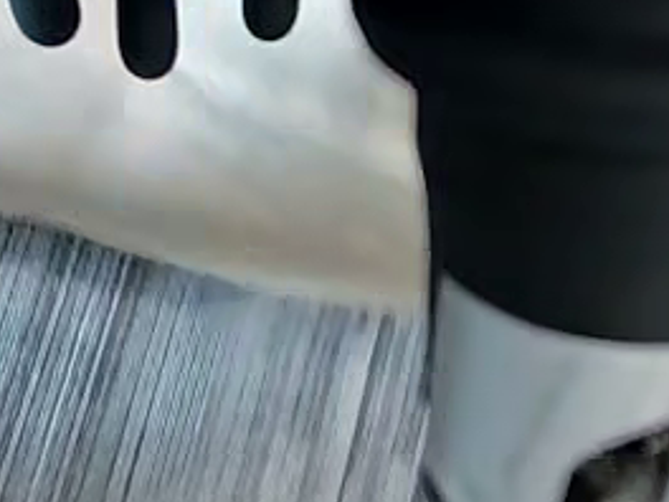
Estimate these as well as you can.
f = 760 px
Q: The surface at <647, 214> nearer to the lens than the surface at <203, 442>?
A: yes
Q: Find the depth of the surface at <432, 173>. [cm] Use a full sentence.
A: In this image, the depth of the surface at <432, 173> is roughly 7.6 cm.
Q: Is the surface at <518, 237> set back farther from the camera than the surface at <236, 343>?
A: no
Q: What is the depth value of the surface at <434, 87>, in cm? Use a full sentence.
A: The depth at the surface at <434, 87> is 6.9 cm.
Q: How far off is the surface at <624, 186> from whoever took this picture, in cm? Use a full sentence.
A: The depth of the surface at <624, 186> is 6.5 cm.
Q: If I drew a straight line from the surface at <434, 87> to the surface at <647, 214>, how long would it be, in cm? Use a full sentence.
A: Measured in 3D, the distance from the surface at <434, 87> to the surface at <647, 214> is 2.0 cm.
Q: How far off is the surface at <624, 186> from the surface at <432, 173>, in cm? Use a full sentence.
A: The 3D distance between the surface at <432, 173> and the surface at <624, 186> comes to 1.8 cm.
